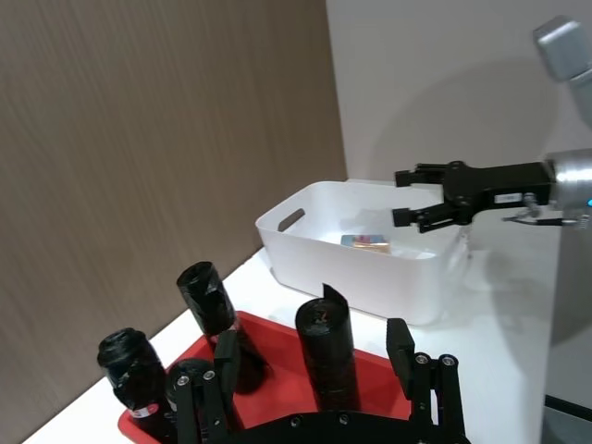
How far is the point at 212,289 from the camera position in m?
0.37

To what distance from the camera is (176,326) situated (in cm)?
57.2

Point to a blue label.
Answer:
[366, 242]

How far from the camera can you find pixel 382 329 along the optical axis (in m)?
0.49

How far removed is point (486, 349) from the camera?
425 millimetres

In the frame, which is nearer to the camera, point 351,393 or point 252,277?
point 351,393

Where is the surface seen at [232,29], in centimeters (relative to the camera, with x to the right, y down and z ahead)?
(-11.0, -31.7, 61.2)

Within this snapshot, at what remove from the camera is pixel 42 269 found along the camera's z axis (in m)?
0.42

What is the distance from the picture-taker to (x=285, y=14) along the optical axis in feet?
2.35

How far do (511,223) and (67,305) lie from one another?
0.71 m

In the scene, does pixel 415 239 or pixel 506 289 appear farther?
pixel 415 239

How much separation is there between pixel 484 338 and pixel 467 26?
57.2cm

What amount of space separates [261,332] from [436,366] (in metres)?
0.31

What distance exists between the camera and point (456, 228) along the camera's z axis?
1.908 ft

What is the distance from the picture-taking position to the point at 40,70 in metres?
0.40

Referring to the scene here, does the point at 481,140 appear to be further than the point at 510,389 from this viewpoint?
Yes

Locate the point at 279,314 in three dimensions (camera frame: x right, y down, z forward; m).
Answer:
(-0.027, 0.147, 0.548)

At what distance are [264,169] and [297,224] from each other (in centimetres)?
13.4
